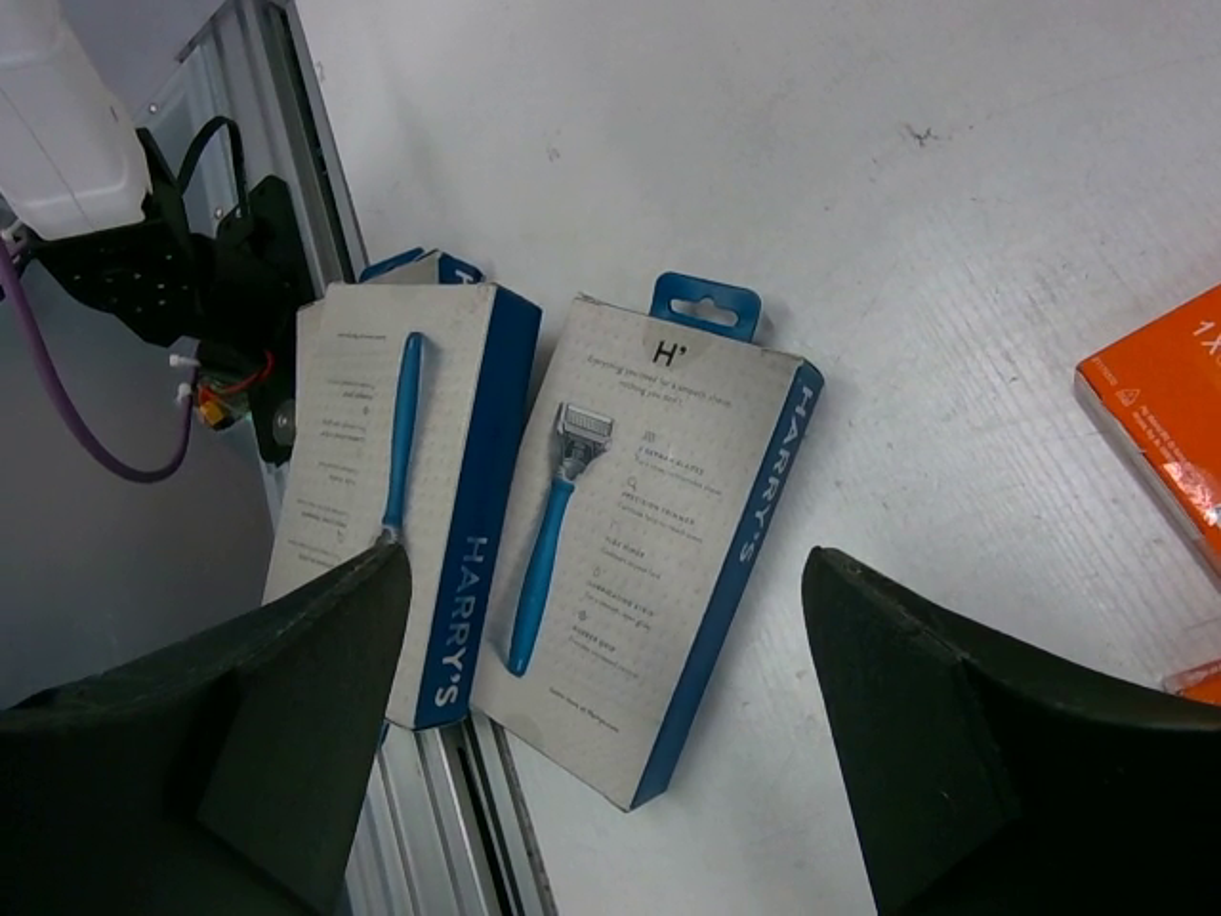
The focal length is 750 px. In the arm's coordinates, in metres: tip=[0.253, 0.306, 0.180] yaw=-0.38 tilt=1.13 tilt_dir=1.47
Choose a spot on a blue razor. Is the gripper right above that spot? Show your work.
Blue razor: pixel (582, 430)
Going straight down, the gripper lands at: (821, 572)
Offset right in the picture ≈ -0.090 m
Offset up in the picture ≈ 0.060 m
Picture right, in the arm's axes = (cos(yaw), sin(yaw)) = (cos(-0.38), sin(-0.38)) = (0.929, -0.371)
Picture up, in the arm's axes = (-sin(yaw), cos(yaw)) = (0.371, 0.929)
Move = offset right × picture right + offset up × picture up = -0.090 × (0.929, -0.371) + 0.060 × (0.371, 0.929) = (-0.061, 0.089) m
New position = tip + move = (0.253, 0.306) + (-0.061, 0.089) = (0.192, 0.395) m
Length of the move = √((-0.061)² + 0.089²) = 0.108 m
Lined up (within 0.02 m)? 0.108 ≥ 0.02, so no
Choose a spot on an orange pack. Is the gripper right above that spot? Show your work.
Orange pack: pixel (1151, 390)
Going straight down, the gripper lands at: (821, 572)
Offset right in the picture ≈ 0.112 m
Offset up in the picture ≈ 0.053 m
Picture right, in the arm's axes = (cos(yaw), sin(yaw)) = (cos(-0.38), sin(-0.38)) = (0.929, -0.371)
Picture up, in the arm's axes = (-sin(yaw), cos(yaw)) = (0.371, 0.929)
Move = offset right × picture right + offset up × picture up = 0.112 × (0.929, -0.371) + 0.053 × (0.371, 0.929) = (0.124, 0.008) m
New position = tip + move = (0.253, 0.306) + (0.124, 0.008) = (0.377, 0.314) m
Length of the move = √(0.124² + 0.008²) = 0.124 m
Lined up (within 0.02 m)? 0.124 ≥ 0.02, so no
